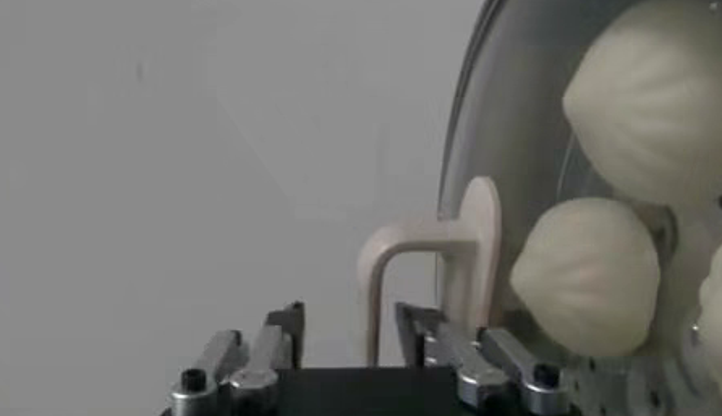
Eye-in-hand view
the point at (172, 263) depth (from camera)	47.6 cm
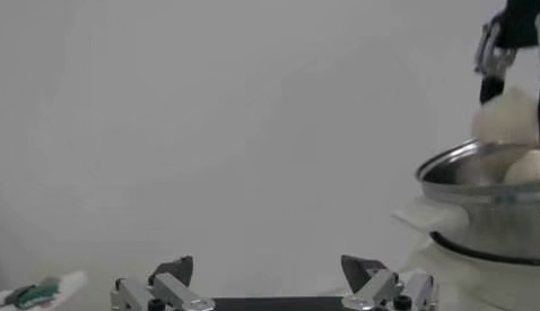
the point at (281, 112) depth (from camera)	67.9 cm
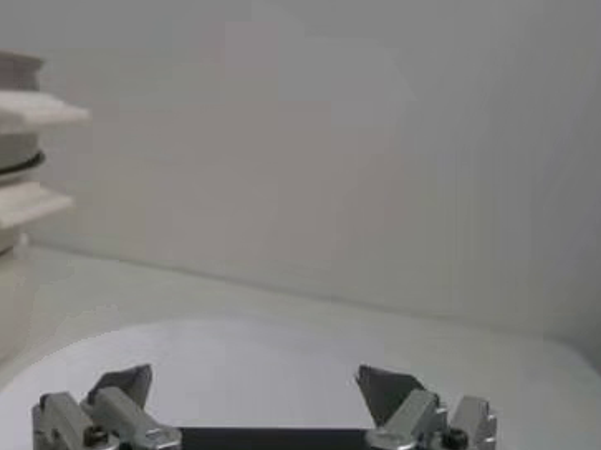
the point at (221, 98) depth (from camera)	58.0 cm
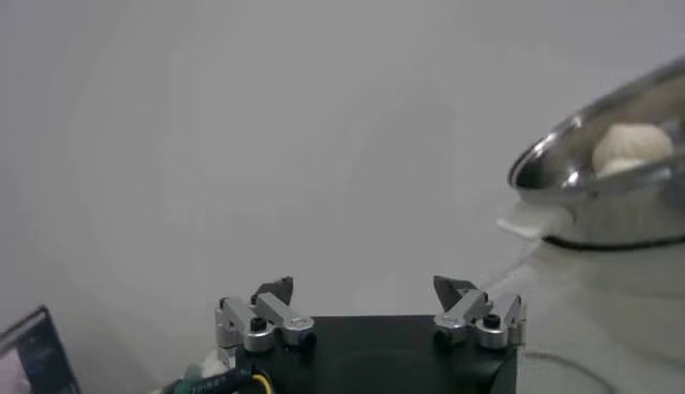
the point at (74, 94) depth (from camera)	65.8 cm
